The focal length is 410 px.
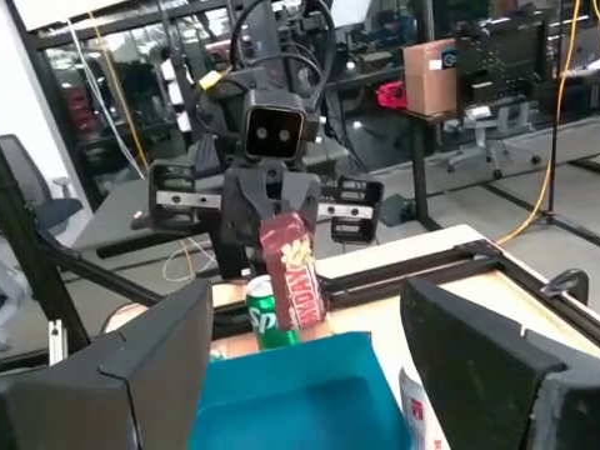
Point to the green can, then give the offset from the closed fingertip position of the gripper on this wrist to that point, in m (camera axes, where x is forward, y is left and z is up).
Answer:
(264, 308), offset (0.448, 0.053, -0.096)

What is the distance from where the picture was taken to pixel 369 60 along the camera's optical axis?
3401mm

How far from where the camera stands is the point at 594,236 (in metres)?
2.306

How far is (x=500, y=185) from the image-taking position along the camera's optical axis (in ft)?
10.405

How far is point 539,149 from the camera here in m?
3.531

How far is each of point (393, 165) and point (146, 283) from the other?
2.384 metres

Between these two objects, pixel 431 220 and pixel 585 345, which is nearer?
pixel 585 345

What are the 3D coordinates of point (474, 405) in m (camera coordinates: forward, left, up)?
(0.076, -0.032, -0.033)

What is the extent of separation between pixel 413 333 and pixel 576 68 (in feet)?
9.666

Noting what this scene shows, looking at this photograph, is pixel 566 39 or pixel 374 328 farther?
pixel 566 39

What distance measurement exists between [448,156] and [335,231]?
11.754 ft

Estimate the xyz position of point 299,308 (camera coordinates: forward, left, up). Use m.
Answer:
(0.226, 0.001, -0.046)

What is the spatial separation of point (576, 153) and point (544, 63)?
61.30 inches

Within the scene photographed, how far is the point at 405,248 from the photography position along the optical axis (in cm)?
83.7

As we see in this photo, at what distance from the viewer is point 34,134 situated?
3222mm

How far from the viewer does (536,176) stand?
10.452 feet

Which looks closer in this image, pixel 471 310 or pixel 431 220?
pixel 471 310

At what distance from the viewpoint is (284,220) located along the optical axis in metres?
0.226
